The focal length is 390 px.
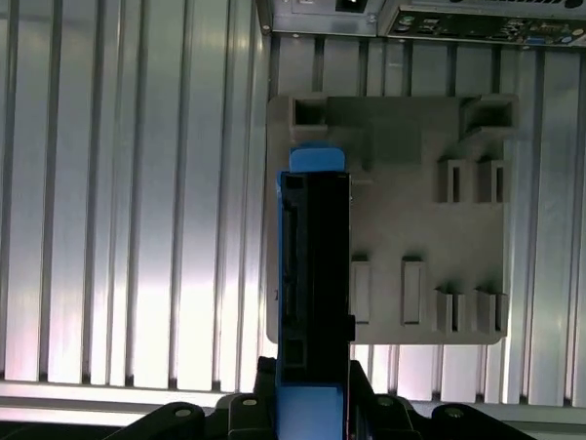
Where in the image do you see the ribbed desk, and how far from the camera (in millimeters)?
(123,178), 346 millimeters

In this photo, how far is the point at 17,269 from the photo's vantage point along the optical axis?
347 mm

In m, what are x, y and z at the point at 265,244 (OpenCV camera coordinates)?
(-0.025, 0.022, 0.347)

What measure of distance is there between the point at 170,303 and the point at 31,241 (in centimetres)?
13.9

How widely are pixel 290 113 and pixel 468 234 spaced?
7.39 inches

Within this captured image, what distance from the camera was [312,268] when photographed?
126mm

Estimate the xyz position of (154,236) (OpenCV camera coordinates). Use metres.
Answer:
(-0.125, 0.015, 0.347)

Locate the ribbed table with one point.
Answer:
(123, 228)

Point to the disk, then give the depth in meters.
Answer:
(313,276), 0.126 meters

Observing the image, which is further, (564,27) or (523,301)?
(523,301)

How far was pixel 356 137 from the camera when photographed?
340 mm

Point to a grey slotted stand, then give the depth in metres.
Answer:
[406, 219], 0.339 metres

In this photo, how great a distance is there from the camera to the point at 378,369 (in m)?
0.348

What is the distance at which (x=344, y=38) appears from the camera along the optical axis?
13.58 inches

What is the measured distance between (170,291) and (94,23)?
0.252 metres

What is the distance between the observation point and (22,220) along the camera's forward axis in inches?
13.63

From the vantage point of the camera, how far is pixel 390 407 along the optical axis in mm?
104

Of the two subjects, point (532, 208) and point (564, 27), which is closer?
point (564, 27)

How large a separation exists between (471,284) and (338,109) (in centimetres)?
19.4

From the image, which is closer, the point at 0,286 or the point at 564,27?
the point at 564,27

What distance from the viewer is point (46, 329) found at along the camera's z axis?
0.347 m
